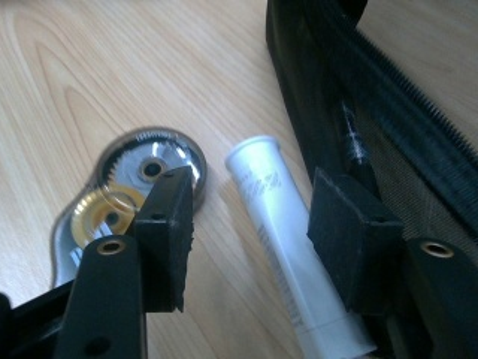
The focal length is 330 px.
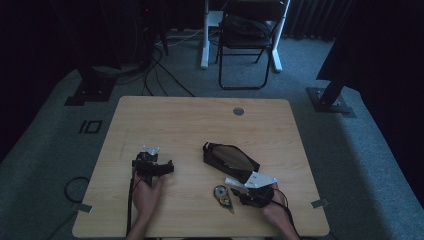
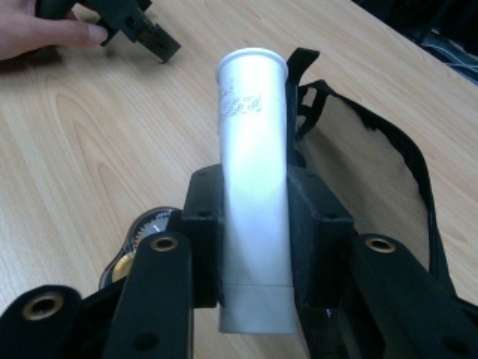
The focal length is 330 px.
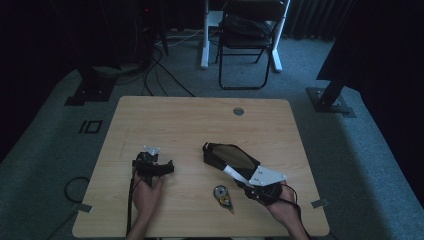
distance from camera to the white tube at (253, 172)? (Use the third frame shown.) The white tube at (253, 172) sits about 3.9 inches away.
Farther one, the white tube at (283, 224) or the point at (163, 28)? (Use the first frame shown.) The point at (163, 28) is more distant.
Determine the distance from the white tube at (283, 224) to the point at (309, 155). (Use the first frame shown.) About 1.9 inches, straight-line.
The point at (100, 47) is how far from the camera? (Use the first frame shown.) About 8.1 inches from the camera.
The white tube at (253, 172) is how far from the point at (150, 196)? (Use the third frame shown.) Roughly 6.2 inches in a straight line.
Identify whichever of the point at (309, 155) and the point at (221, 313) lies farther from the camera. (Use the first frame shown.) The point at (309, 155) is further away.
